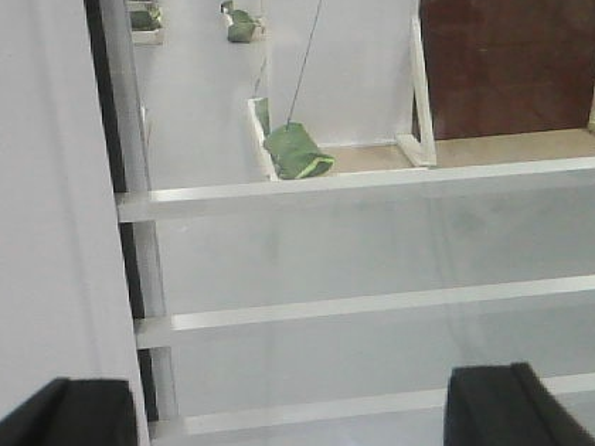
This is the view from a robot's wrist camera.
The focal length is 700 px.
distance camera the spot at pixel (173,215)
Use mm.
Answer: Maybe 343 millimetres.
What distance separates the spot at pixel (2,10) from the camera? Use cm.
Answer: That's 27 centimetres.
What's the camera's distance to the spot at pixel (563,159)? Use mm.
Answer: Maybe 347 millimetres.
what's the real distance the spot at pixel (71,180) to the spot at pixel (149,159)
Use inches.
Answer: About 2 inches apart.
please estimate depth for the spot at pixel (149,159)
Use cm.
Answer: Approximately 34 centimetres.
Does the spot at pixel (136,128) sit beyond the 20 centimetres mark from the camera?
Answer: Yep
